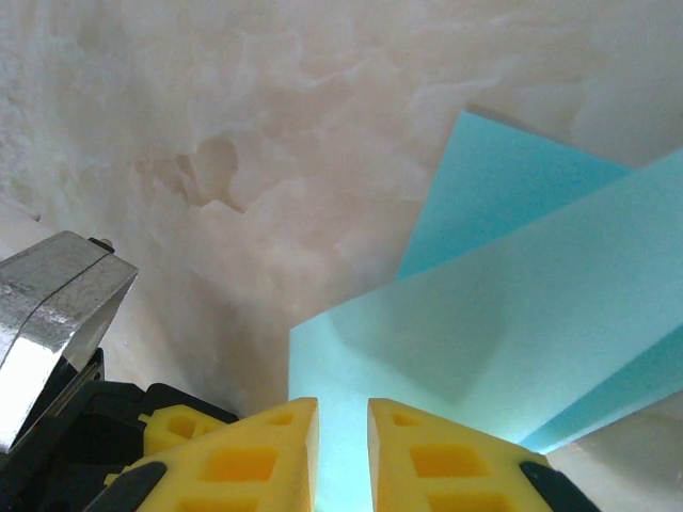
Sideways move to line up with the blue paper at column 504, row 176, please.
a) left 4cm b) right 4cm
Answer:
b)
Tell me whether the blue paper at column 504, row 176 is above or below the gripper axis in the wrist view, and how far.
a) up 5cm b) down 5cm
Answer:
a)
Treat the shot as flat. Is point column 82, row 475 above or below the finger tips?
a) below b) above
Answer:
a)
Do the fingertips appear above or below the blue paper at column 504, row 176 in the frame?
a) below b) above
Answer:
a)
